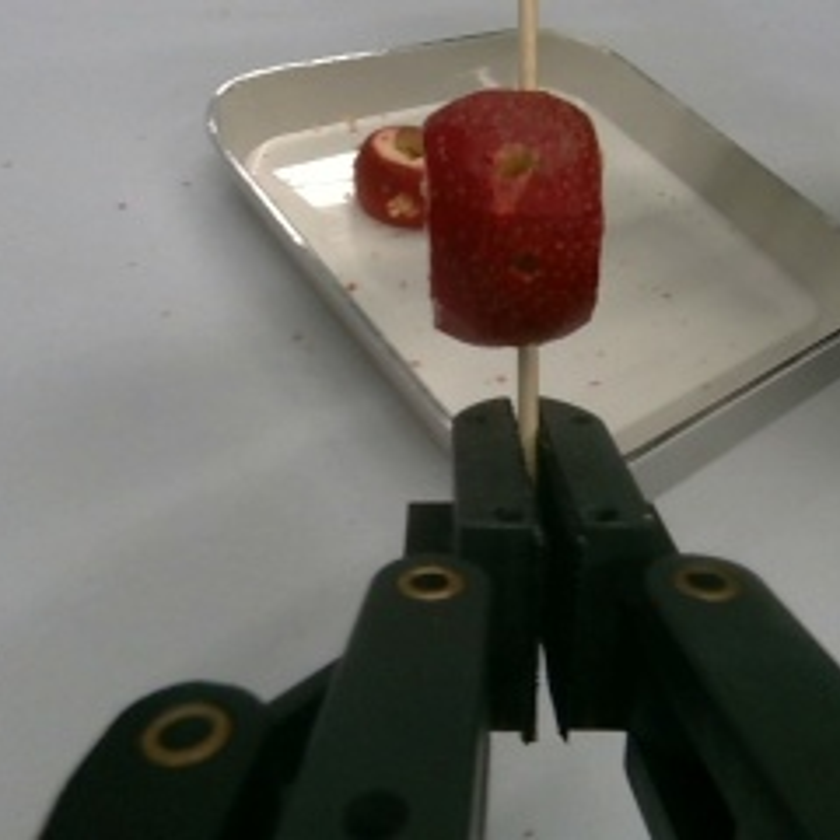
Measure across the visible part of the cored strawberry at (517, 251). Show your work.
Physical size ≈ 2.6 cm
Opposite edges: (509, 91), (522, 346)
Apparent size = sqrt((522 - 509)^2 + (346 - 91)^2) = 255 px
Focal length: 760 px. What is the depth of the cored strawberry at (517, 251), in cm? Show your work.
Distance = focal length * physical size / apparent size = 760 * 2.6 / 255 = 7.7 cm
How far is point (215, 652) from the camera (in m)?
0.132
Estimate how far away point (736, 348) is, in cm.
20.6
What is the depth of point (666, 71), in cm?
30.7
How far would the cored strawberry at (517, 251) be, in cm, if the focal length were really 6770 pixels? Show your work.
Distance = focal length * physical size / apparent size = 6770 * 2.6 / 255 = 69.0 cm
